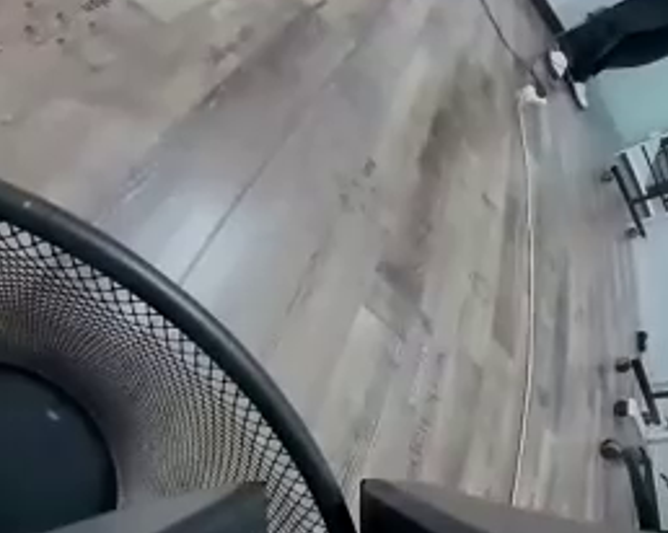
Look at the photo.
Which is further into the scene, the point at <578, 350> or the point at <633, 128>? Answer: The point at <633, 128>
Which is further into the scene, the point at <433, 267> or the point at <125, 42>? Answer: The point at <433, 267>
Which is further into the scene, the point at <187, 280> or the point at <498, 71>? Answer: The point at <498, 71>
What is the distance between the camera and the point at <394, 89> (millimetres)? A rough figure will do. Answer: 698 millimetres
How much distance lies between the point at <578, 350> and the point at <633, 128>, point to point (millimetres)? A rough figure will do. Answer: 2604 millimetres
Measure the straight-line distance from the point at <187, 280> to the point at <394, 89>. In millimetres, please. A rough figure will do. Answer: 547 millimetres
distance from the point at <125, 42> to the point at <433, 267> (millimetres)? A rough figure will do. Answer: 522 millimetres
